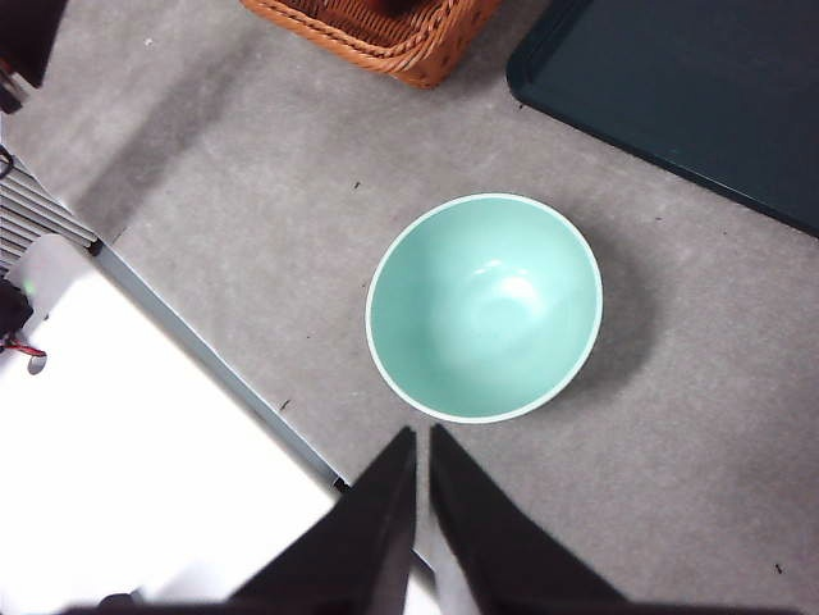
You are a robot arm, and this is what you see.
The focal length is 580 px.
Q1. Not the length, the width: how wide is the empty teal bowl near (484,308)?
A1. Probably around 0.124 m.

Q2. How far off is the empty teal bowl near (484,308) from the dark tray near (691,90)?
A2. Somewhere around 0.175 m.

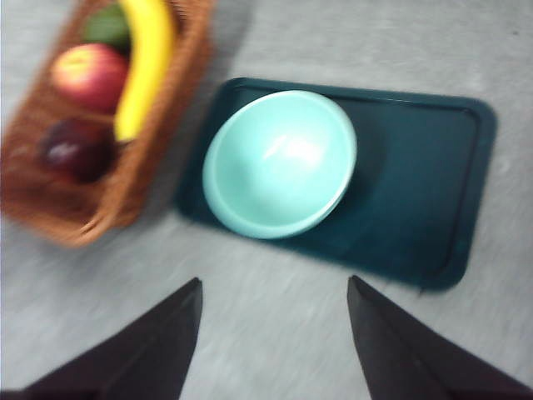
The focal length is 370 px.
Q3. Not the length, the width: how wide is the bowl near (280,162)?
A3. Probably around 0.133 m.

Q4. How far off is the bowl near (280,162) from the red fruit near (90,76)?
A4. Somewhere around 0.218 m.

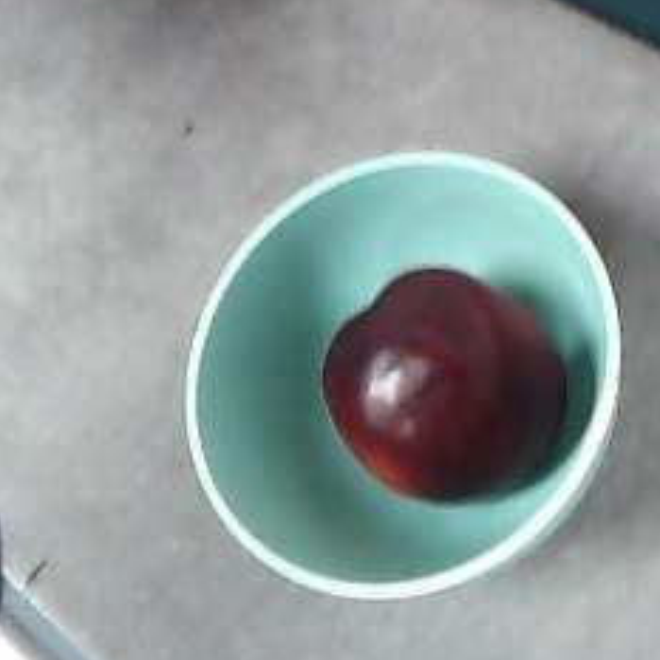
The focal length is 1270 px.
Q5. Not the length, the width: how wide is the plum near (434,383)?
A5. Probably around 0.061 m.

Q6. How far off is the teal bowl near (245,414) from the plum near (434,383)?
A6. Somewhere around 0.075 m.

